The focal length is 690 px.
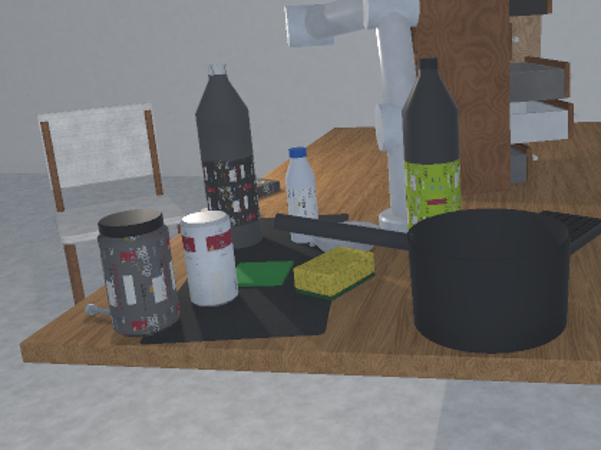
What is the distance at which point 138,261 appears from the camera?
885 millimetres

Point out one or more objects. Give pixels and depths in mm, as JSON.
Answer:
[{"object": "bottle", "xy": [228, 156], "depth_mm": 1169}, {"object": "pot", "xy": [475, 288], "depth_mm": 749}, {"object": "sponge", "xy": [334, 273], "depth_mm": 957}, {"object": "tile", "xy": [263, 273], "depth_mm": 1076}]

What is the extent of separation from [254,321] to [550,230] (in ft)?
1.325

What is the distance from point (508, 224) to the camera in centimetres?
90.7

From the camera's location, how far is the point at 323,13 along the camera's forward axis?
127.2cm

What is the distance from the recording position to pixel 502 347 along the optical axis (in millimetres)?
764

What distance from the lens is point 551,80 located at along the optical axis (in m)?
1.362

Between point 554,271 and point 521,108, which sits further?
point 521,108

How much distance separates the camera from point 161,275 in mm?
906

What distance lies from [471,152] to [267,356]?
0.728 m

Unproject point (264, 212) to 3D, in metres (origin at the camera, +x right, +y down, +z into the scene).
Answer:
(-0.069, -0.026, 1.418)

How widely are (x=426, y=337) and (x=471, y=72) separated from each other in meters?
0.699

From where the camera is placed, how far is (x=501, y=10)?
1.298 meters

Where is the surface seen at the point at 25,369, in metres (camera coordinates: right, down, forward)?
(-0.962, 0.507, 2.644)

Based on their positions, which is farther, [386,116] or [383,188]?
[383,188]

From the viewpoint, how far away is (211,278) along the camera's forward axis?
97.0cm

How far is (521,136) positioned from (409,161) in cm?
46.7
